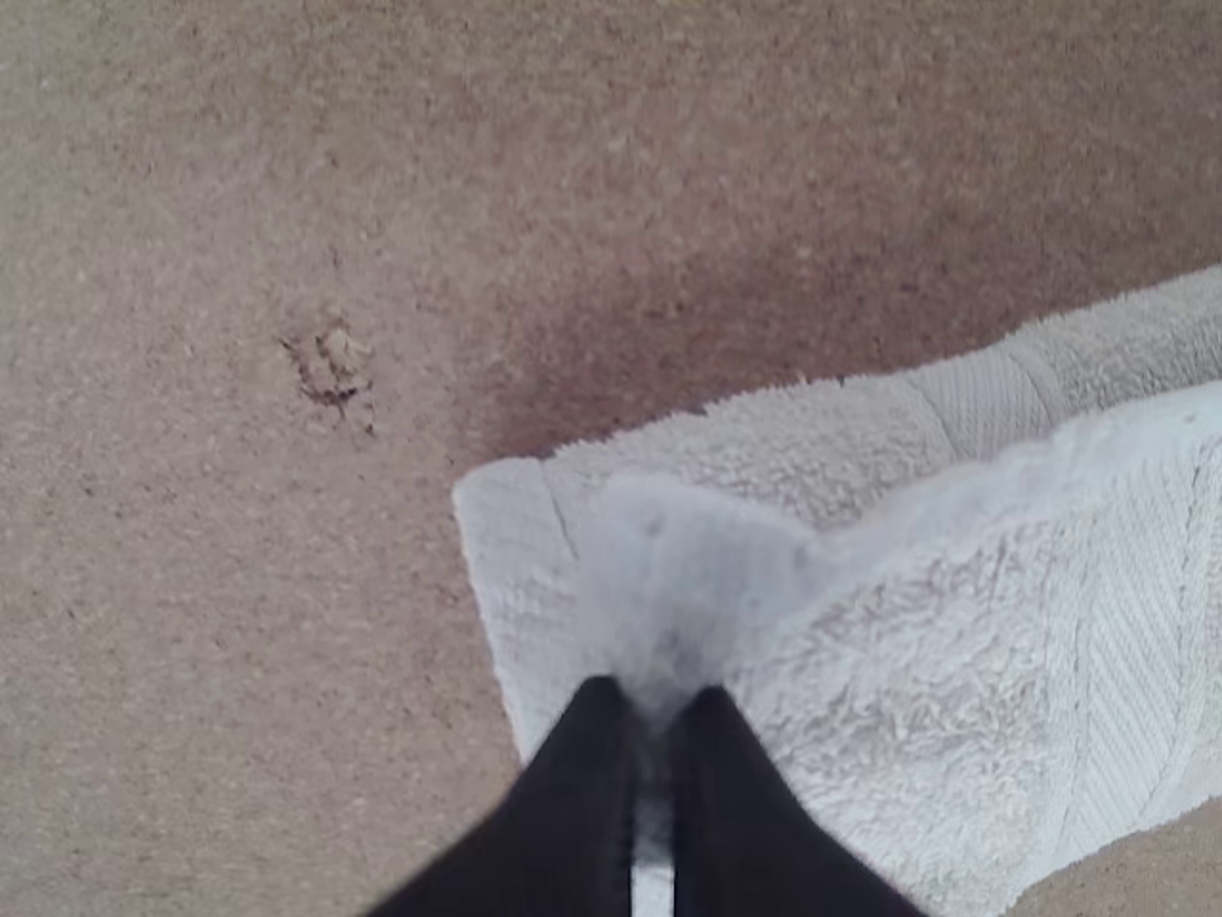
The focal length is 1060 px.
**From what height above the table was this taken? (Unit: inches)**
The camera is at 6.3 inches.

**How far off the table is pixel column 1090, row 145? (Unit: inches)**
Its height is 0.0 inches.

